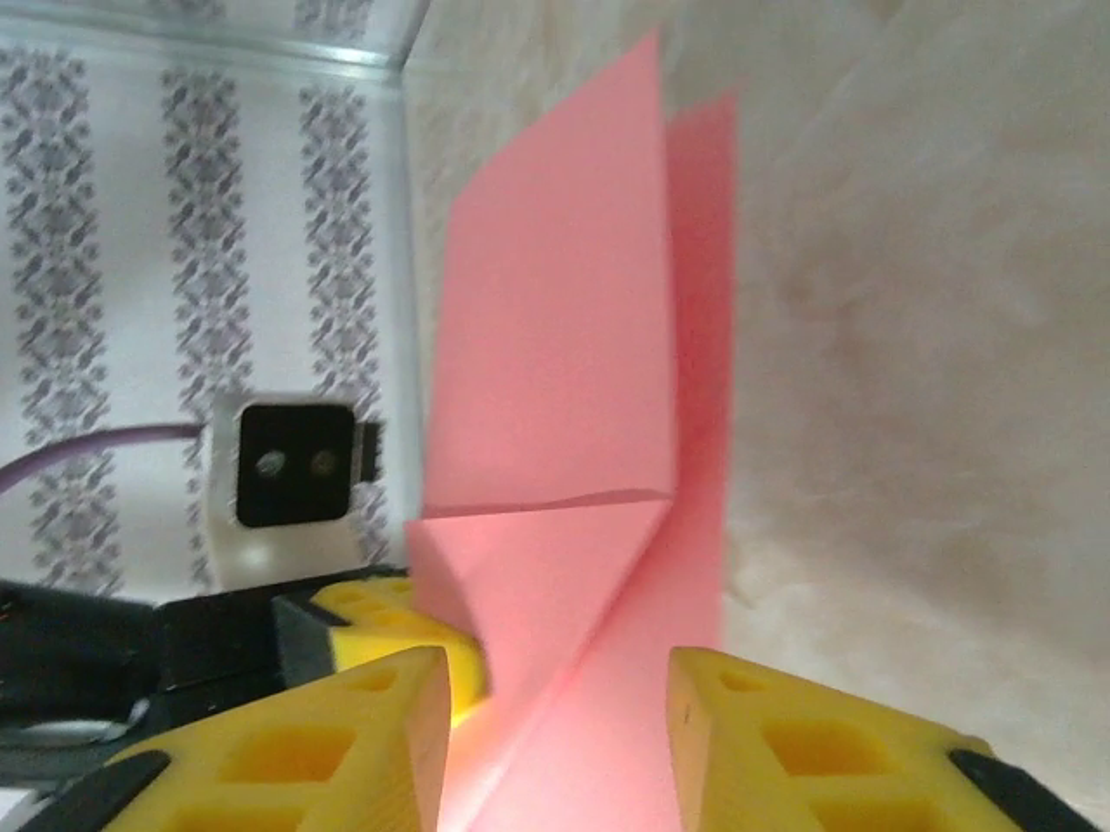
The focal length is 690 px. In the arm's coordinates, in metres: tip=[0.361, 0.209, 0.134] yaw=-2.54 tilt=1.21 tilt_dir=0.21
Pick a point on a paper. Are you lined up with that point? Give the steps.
Paper: at (564, 545)
Spot straight below the gripper: (1108, 573)
Error right in the image ~ -0.052 m
Error up in the image ~ 0.003 m
Image right, in the arm's axes = (cos(yaw), sin(yaw)) = (cos(-2.54), sin(-2.54)) = (-0.824, -0.566)
Image up, in the arm's axes = (-sin(yaw), cos(yaw)) = (0.566, -0.824)
Move = error right * image right + error up * image up = -0.052 * (-0.824, -0.566) + 0.003 * (0.566, -0.824) = (0.045, 0.027) m
Goal = tip + move = (0.361, 0.209) + (0.045, 0.027) = (0.406, 0.236) m
Length of the move = sqrt(0.045**2 + 0.027**2) = 0.052 m
Lined up (within 0.02 m)? 0.052 >= 0.02, so no
